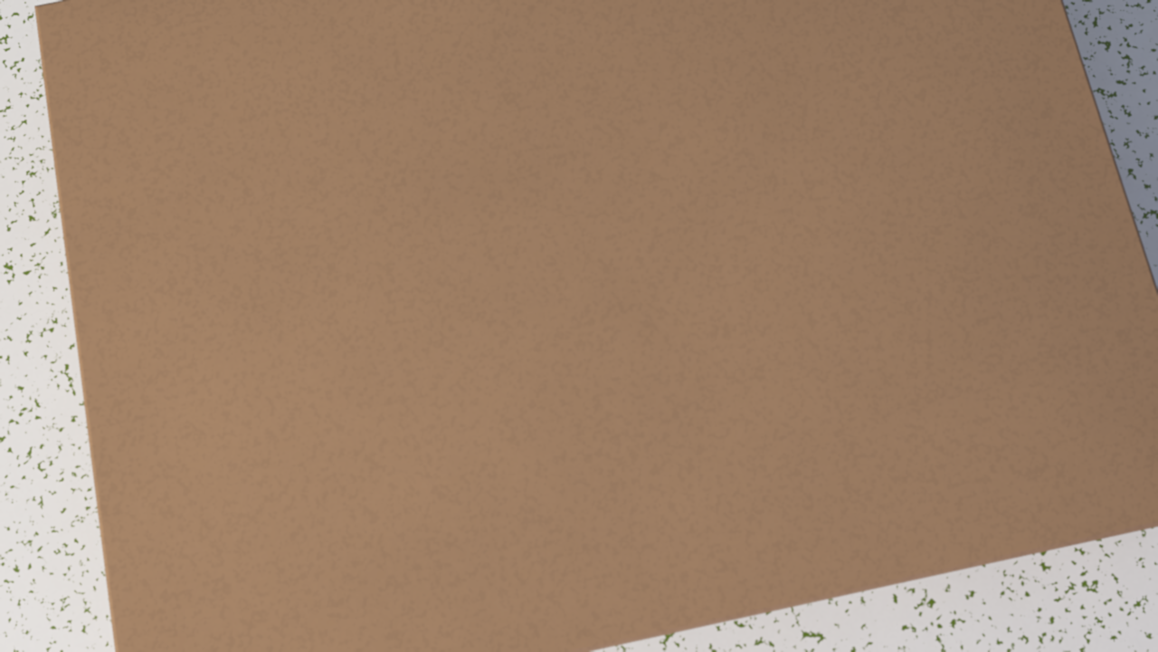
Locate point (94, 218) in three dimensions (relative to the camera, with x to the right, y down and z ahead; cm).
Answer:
(-8.1, -1.8, 21.3)

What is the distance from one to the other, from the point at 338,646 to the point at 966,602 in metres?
0.11

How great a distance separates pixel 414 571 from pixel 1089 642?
11.9 cm

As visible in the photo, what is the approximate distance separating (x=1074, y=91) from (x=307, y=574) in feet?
0.49

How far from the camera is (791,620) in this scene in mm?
225

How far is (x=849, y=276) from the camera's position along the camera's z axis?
0.687 ft

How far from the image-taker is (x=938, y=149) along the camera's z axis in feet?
0.70

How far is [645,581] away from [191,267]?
9.0 centimetres

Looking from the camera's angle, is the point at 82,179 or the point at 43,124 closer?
the point at 82,179

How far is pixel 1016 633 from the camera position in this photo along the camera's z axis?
0.22 m

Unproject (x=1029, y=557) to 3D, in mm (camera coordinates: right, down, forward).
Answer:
(80, 41, 227)

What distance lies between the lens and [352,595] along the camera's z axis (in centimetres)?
19.9

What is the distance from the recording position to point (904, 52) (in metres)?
0.22

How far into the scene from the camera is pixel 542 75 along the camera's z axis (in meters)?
0.22

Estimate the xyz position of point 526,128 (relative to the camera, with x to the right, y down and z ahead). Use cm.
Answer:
(-0.9, -3.4, 21.6)

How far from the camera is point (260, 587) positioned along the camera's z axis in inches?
7.84

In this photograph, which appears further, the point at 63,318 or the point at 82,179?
the point at 63,318

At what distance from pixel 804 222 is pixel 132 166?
11.4cm

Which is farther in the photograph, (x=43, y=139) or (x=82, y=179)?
(x=43, y=139)

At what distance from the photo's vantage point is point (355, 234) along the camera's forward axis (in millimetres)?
212

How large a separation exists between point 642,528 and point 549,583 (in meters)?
0.02
